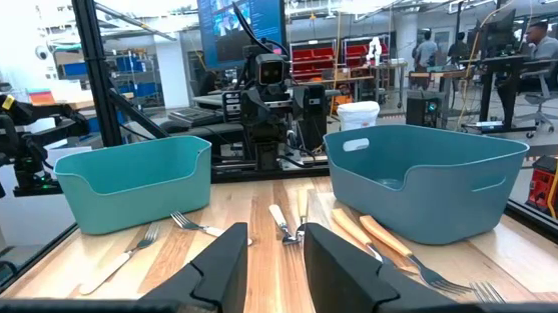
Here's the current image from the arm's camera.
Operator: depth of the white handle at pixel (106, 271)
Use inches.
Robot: 18 inches
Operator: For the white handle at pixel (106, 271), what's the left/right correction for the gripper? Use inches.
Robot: 8 inches left
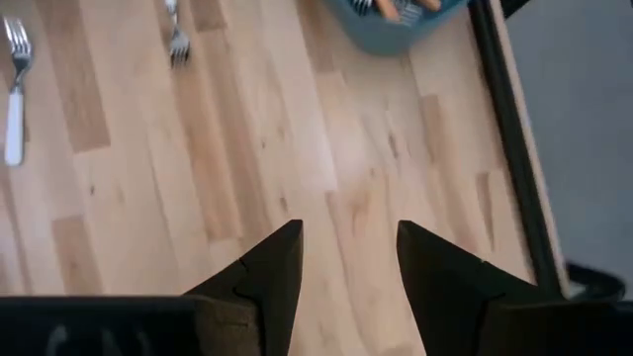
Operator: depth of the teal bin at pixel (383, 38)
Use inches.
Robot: 15 inches
